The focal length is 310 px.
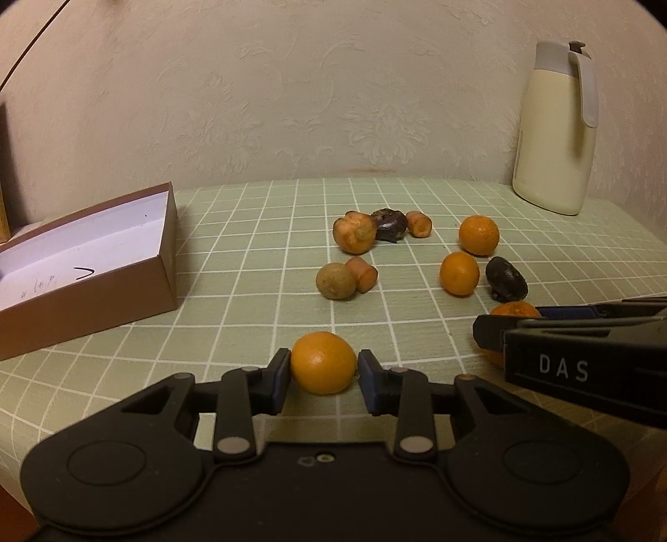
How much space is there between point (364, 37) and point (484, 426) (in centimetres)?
48.0

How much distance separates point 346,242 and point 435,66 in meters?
0.348

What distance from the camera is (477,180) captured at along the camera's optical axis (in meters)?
0.469

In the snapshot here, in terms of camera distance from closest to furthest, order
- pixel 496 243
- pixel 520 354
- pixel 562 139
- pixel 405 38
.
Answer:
pixel 520 354 → pixel 496 243 → pixel 562 139 → pixel 405 38

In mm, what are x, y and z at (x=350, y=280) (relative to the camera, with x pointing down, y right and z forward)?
(-1, 15, 209)

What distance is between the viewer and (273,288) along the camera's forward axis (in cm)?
23.1

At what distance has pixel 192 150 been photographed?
1.411 ft

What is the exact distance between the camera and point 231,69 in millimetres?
364

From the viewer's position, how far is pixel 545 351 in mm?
81

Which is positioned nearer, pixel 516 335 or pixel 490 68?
pixel 516 335

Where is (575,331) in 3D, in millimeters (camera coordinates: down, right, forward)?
(16, 79, 75)

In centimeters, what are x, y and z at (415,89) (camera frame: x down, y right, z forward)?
(-29.1, 13.3, 39.2)

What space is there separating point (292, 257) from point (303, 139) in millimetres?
258

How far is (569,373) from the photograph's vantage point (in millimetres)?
70

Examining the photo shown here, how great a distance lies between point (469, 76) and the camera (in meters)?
0.373

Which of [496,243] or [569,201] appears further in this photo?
[569,201]

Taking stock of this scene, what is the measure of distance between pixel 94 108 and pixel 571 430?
64.6cm

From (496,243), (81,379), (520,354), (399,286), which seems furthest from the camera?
(496,243)

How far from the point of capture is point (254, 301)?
220 millimetres

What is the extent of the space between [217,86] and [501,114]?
17.91 inches

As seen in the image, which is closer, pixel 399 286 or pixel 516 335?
pixel 516 335

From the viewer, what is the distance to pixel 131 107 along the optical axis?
0.372 meters

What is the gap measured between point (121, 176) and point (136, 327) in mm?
395
